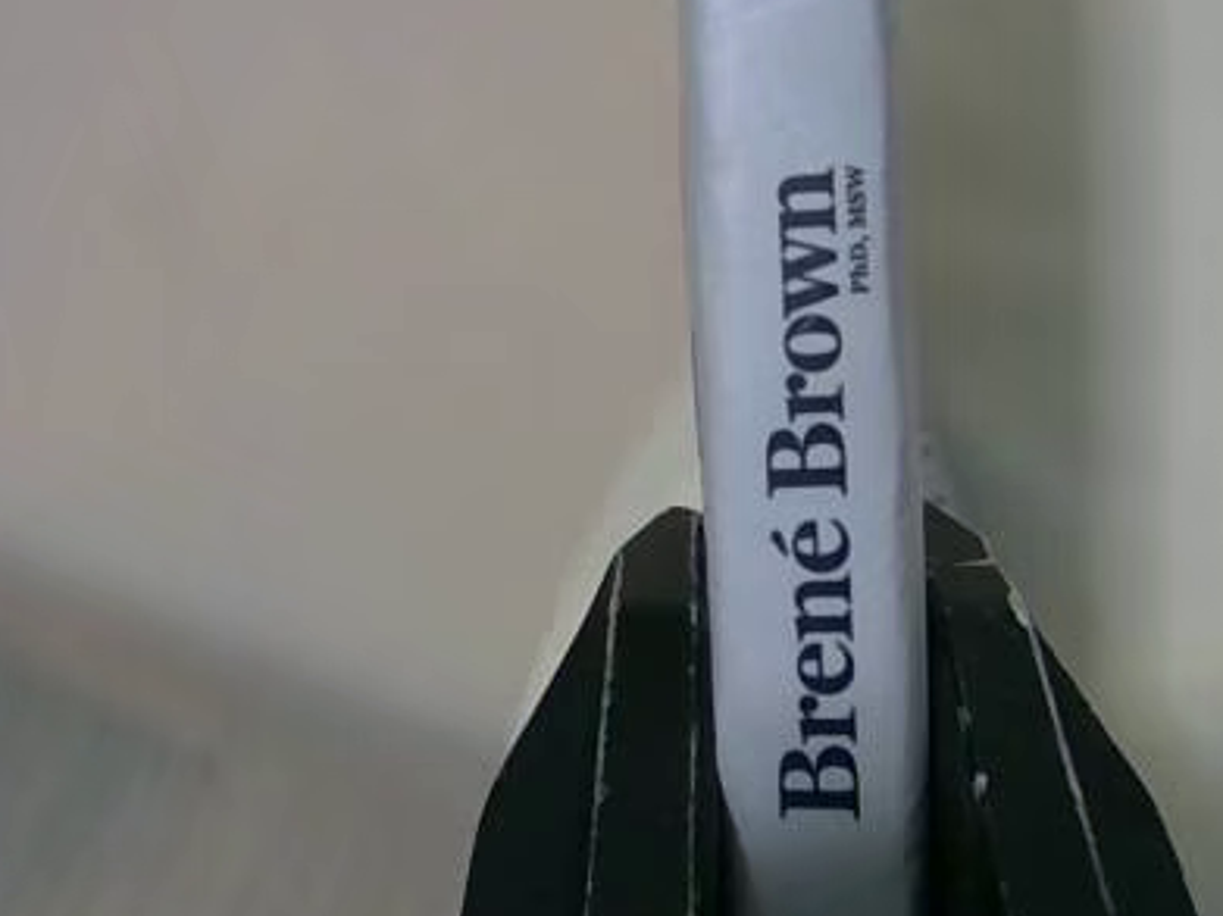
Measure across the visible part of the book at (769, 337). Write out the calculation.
Physical span ~ 1.2 cm
Edge pixels: (694, 338), (904, 336)
Apparent span = sqrt((904 - 694)**2 + (338 - 336)**2) = 210 px
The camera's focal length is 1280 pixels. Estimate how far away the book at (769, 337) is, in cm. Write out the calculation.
Distance = focal length * physical span / apparent span = 1280 * 1.2 / 210 = 7.3 cm
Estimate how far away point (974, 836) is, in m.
0.068
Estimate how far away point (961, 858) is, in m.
0.069
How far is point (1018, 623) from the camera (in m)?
0.080
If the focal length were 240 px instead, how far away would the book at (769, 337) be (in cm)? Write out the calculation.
Distance = focal length * physical span / apparent span = 240 * 1.2 / 210 = 1.4 cm
